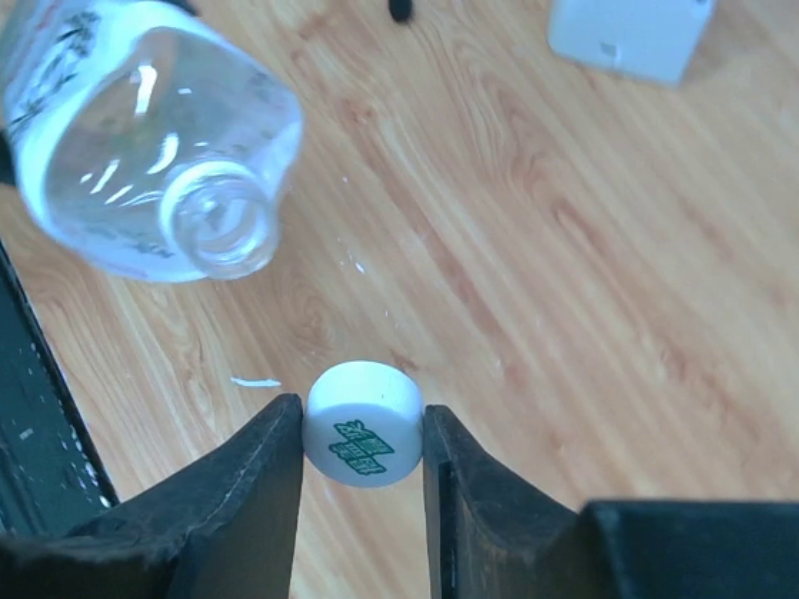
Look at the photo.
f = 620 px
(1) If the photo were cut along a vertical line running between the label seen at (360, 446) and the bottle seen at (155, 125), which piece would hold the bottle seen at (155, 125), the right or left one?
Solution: left
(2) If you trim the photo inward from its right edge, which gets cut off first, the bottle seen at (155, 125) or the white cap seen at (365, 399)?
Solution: the white cap
